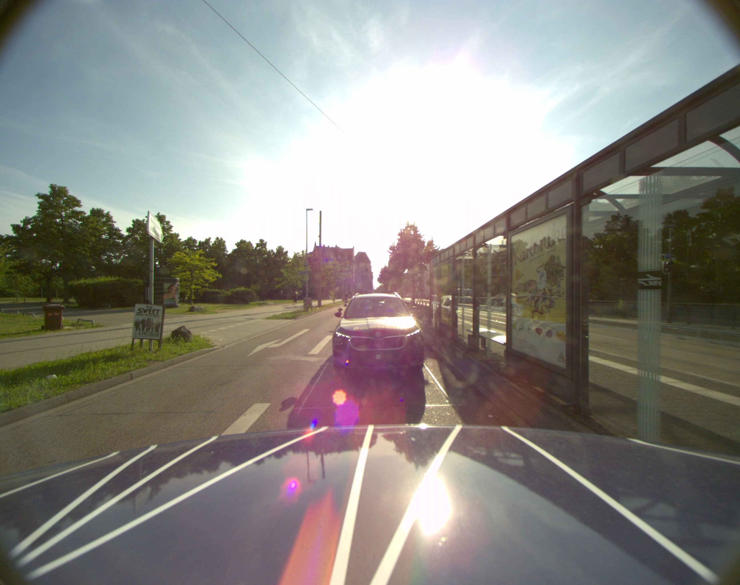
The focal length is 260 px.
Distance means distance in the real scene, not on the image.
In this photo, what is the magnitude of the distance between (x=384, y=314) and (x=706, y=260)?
30.5 metres

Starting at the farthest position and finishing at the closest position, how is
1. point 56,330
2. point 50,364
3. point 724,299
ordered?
point 724,299, point 56,330, point 50,364

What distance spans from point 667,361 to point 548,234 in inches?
66.9

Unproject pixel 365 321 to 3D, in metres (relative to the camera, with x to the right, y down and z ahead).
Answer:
(-0.15, 0.68, 6.73)

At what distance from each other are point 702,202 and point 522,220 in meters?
1.86

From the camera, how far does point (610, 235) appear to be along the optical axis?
13.9 ft

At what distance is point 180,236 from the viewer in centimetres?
4753

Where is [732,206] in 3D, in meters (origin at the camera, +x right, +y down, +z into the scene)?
(3.92, -0.97, 2.82)

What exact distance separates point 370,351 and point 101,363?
6291 millimetres

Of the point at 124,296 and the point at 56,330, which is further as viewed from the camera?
the point at 124,296

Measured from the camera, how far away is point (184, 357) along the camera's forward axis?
6.74m

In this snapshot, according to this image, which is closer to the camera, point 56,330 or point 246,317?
point 56,330

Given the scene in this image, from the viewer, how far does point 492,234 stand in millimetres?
4560

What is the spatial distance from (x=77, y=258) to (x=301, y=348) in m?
38.3

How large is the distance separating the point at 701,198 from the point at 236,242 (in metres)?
59.6

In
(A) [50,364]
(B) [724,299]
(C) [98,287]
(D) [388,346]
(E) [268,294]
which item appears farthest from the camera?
(E) [268,294]

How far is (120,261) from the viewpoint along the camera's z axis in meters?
41.8

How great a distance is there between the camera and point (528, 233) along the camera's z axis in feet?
11.5

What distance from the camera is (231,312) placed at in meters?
20.7

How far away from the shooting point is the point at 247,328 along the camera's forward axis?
1238 centimetres

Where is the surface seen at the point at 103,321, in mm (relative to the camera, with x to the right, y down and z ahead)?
(-14302, 1387, 13874)

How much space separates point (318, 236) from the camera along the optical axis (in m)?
29.6

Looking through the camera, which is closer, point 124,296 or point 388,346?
point 388,346
